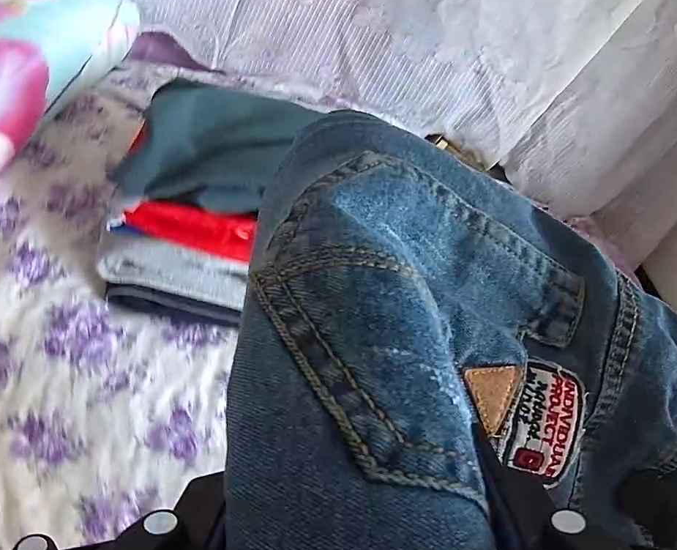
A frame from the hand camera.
1. What is the depth value of point (x=507, y=413)?
Options: 136 millimeters | 72 millimeters
136 millimeters
2. What is the depth value of point (x=623, y=13)?
Options: 970 millimeters | 482 millimeters
482 millimeters
3. What is the depth value of point (x=215, y=373)?
Options: 368 millimeters | 190 millimeters
368 millimeters
4. What is the depth value of point (x=97, y=466)?
Options: 68 millimeters | 266 millimeters | 135 millimeters | 34 millimeters
266 millimeters
5. What is the depth value of point (x=448, y=446)?
Options: 50 millimeters | 82 millimeters | 224 millimeters | 136 millimeters
82 millimeters
6. What is the depth value of point (x=204, y=32)?
Options: 1792 millimeters | 573 millimeters | 3171 millimeters | 1013 millimeters
573 millimeters
7. Compute the depth of point (x=473, y=23) in camera coordinates.
Options: 523 millimeters | 257 millimeters | 1064 millimeters | 2164 millimeters
523 millimeters
